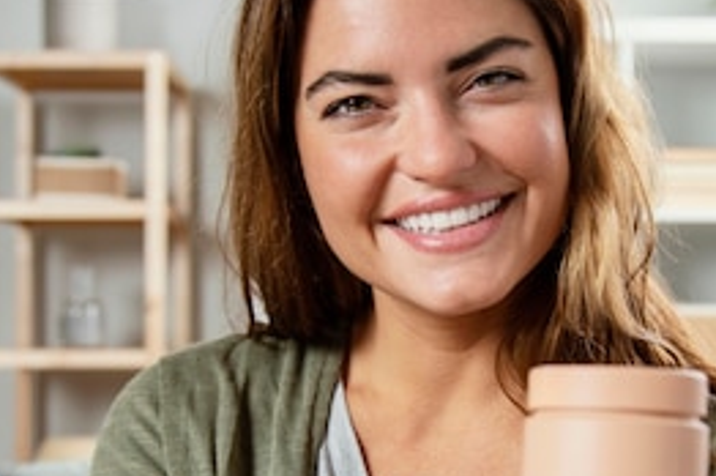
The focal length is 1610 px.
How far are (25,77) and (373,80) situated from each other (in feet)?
9.39

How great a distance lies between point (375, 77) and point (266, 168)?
187 millimetres

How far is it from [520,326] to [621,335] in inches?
3.7

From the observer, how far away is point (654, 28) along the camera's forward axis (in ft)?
12.4

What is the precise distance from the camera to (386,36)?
1234mm

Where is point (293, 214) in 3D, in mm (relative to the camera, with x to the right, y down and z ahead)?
(-56, -20, 1411)

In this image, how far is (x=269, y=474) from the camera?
4.21 feet

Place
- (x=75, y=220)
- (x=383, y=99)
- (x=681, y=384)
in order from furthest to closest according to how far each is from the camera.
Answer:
(x=75, y=220) → (x=383, y=99) → (x=681, y=384)

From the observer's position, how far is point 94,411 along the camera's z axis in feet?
13.8

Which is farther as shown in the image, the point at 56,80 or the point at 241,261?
the point at 56,80

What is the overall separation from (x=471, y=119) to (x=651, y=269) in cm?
28

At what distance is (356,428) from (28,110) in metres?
2.98

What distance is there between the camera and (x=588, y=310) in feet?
4.15

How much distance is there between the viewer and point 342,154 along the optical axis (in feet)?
4.06

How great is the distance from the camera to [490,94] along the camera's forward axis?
123 centimetres

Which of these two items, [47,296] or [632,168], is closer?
[632,168]

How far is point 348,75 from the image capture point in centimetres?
124

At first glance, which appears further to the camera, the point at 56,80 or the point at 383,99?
the point at 56,80

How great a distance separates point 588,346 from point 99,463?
1.34 feet

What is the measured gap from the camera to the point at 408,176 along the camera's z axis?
121 centimetres

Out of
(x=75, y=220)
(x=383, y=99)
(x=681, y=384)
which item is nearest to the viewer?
(x=681, y=384)

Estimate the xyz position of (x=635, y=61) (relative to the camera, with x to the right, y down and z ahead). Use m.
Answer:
(0.67, -0.42, 3.88)

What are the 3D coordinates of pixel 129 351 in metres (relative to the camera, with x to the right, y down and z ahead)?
(-0.54, 0.27, 3.84)
